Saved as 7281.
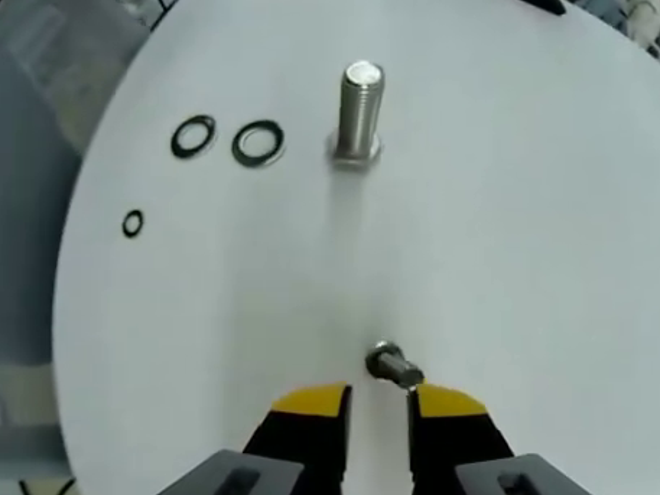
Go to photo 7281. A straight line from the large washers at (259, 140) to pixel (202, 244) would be 7.2 cm long.
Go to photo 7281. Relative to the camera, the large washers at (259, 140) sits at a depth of 18.2 cm.
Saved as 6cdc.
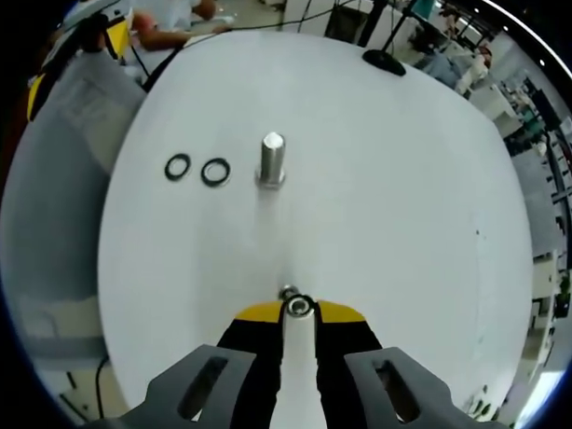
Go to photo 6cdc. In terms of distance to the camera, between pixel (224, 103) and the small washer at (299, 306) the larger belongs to pixel (224, 103).
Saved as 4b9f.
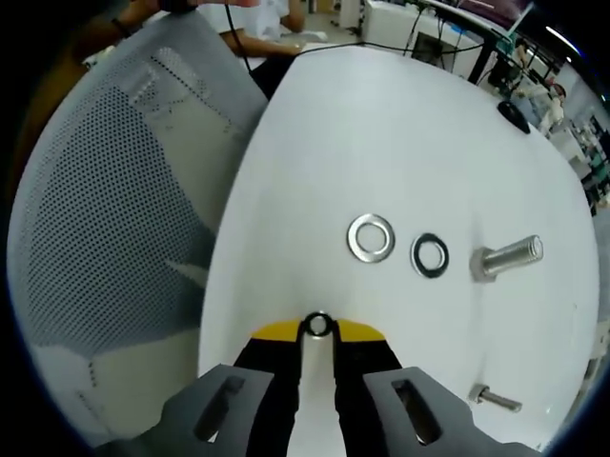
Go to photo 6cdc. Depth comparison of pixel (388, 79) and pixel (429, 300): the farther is pixel (388, 79).
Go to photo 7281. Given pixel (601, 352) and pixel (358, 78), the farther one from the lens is pixel (601, 352).
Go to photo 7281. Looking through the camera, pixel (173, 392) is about 14.3 cm away.
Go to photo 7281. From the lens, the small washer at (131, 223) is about 17.0 cm away.
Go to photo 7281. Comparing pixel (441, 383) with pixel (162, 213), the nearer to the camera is pixel (441, 383).
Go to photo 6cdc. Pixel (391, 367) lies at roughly 4.7 cm from the camera.
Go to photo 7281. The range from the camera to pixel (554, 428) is 13.1 cm.
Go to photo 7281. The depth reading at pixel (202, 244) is 16.5 cm.
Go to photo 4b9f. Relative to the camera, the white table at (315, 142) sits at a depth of 16.8 cm.
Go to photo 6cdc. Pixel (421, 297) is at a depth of 18.9 cm.
